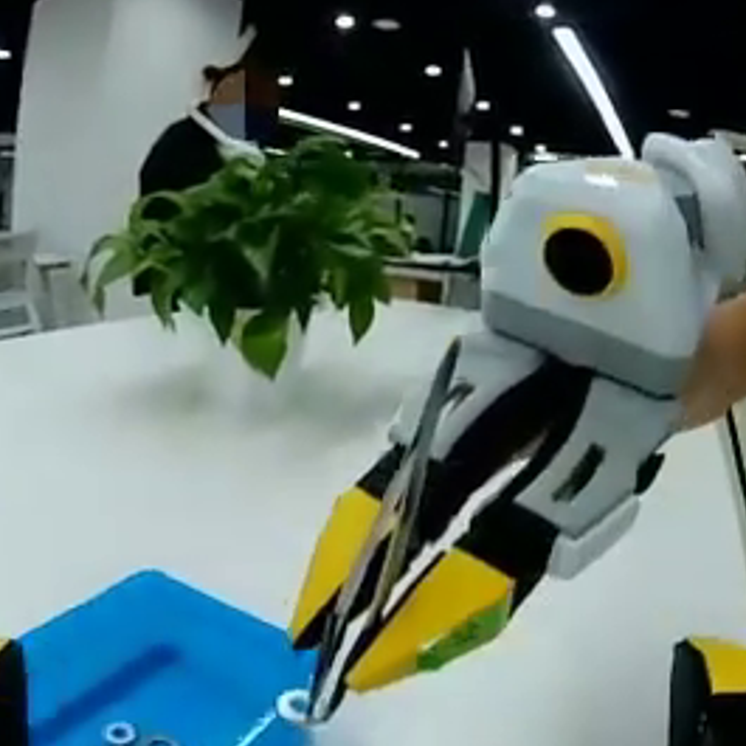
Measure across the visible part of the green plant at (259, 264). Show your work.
Real size ≈ 34.2 cm
Opposite edges: (152, 310), (399, 206)
Apparent size = √((399 - 152)² + (310 - 206)²) = 268 px
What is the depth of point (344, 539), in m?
0.162
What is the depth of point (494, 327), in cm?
20.8
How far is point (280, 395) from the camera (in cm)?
80.9
